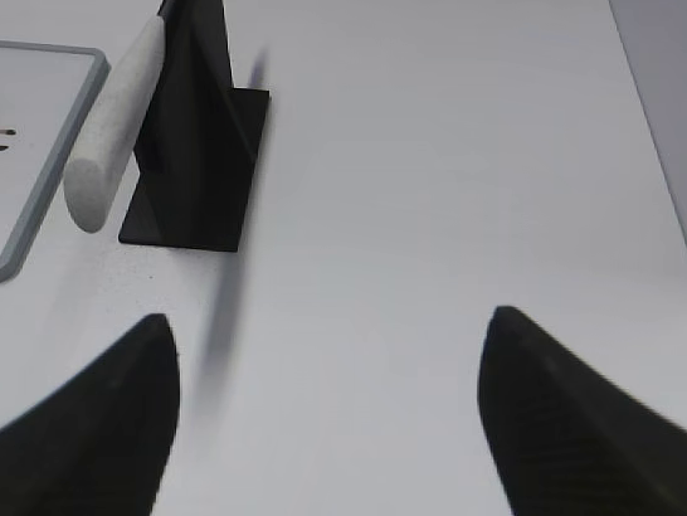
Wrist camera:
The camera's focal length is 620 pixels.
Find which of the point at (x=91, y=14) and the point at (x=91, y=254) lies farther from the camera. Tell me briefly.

The point at (x=91, y=14).

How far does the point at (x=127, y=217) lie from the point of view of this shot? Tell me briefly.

Close to 41.1 cm.

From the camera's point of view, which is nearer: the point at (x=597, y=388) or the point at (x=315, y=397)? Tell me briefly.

I'd say the point at (x=597, y=388).

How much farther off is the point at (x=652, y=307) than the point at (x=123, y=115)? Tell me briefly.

12.8 cm.

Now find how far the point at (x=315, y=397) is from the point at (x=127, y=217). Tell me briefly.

Roughly 17.6 cm in a straight line.

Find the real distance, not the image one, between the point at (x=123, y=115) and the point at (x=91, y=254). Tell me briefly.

Approximately 15.7 cm.

